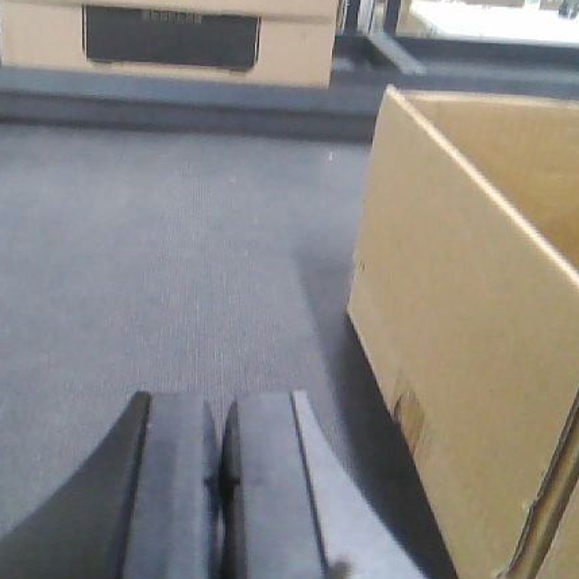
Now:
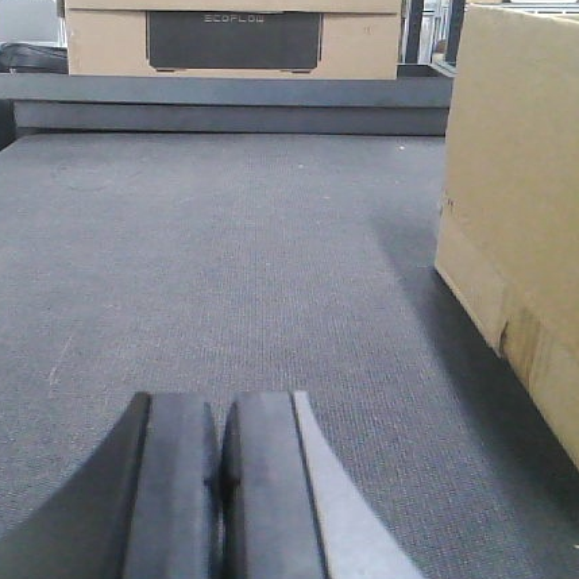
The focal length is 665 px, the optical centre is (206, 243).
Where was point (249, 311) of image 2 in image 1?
[176, 364]
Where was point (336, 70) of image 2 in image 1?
[272, 72]
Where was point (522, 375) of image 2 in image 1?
[410, 445]
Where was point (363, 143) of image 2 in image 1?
[294, 149]
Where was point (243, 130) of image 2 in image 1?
[179, 127]
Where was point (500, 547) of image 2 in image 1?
out of view
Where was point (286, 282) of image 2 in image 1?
[212, 328]
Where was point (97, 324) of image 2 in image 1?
[32, 381]
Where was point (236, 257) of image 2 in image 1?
[167, 295]
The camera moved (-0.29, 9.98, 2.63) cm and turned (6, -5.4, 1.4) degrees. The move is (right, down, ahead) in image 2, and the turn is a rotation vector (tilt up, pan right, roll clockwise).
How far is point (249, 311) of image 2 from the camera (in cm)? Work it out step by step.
Match in image 1: (176, 364)
Lens distortion: small
Corrected for the turn = (176, 364) rotated by (-6, 5.4, -1.4) degrees = (243, 438)
Disparity in y = 438 - 311 = 127 px
Pixels from centre = 438 - 243 = 195 px
Depth = (focal length * move down - pixels from centre * move ahead) / disparity = (665 * 9.98 - 195 * 2.63) / 127 = (6636.7 - 512.85) / 127 = 6123.85 / 127 = 48.2 cm
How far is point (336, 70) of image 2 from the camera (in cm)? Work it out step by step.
Match in image 1: (272, 72)
Lens distortion: small
Corrected for the turn = (272, 72) rotated by (-6, 5.4, -1.4) degrees = (331, 141)
Disparity in y = 141 - 70 = 71 px
Pixels from centre = 141 - 243 = -102 px
Depth = (focal length * move down - pixels from centre * move ahead) / disparity = (665 * 9.98 - (-102) * 2.63) / 71 = (6636.7 - (-268.26)) / 71 = 6904.96 / 71 = 97.3 cm
